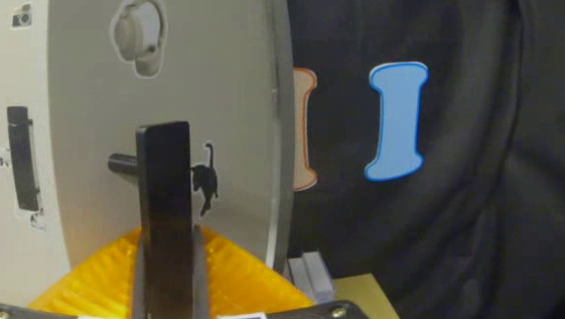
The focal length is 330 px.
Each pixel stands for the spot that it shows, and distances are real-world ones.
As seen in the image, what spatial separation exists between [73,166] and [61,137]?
0.017m

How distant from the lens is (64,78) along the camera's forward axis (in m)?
0.113

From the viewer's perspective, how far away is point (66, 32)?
0.357ft

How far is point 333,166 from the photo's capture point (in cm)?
75.4

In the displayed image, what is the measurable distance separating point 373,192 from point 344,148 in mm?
155

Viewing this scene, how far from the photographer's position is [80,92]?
122mm

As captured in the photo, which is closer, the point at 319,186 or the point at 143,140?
the point at 143,140

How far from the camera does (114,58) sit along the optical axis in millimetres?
136

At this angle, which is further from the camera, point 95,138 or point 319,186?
point 319,186

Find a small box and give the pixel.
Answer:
(315, 274)

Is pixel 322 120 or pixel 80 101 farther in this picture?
pixel 322 120

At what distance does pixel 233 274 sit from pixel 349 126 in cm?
64.0

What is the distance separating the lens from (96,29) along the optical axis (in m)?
0.122

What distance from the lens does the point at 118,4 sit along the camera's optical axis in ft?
0.425

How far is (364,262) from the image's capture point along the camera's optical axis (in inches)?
34.71

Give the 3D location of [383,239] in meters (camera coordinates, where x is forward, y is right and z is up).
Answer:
(0.850, 0.292, -0.255)

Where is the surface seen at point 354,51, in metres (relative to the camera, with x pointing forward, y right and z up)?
(0.659, 0.168, 0.248)

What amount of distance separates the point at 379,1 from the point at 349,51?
0.151 metres
